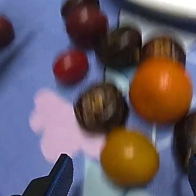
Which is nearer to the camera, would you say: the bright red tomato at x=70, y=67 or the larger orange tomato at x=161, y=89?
the larger orange tomato
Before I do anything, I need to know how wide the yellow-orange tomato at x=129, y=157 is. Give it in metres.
roughly 0.038 meters
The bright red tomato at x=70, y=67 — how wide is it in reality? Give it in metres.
roughly 0.031 meters
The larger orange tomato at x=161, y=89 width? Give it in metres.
roughly 0.043 meters
